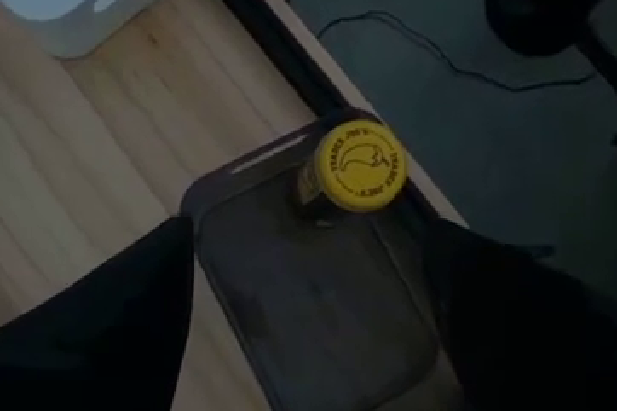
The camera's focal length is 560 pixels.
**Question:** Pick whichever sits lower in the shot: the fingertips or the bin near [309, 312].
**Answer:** In the shot, the bin near [309, 312] appears lower than the fingertips.

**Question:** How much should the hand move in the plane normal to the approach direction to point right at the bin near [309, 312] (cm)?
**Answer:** The gripper should go 2.1 cm to the right and 19.0 cm down.

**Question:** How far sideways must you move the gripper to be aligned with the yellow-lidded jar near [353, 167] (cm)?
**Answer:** Should be 3.8 cm to the right.

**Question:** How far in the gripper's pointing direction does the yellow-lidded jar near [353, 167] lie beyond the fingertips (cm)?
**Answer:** Roughly 18.0 cm.

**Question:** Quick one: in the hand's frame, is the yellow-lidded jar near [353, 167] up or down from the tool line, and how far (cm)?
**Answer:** Shift 6.2 cm down.

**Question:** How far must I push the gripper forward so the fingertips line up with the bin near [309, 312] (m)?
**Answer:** 0.224 m from the fingertips.

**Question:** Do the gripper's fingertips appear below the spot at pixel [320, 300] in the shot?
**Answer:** No.

